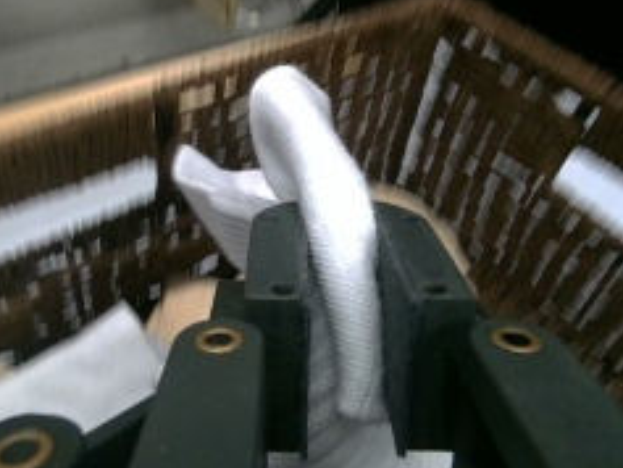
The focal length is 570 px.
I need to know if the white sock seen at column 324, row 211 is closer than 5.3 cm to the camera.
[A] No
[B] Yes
[A]
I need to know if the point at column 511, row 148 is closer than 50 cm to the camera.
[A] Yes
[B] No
[A]
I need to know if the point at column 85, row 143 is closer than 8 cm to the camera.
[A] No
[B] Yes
[A]
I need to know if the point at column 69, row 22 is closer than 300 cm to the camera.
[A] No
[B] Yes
[B]
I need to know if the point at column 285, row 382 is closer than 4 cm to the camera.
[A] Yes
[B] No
[B]
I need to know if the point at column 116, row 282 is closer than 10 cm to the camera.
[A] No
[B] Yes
[A]
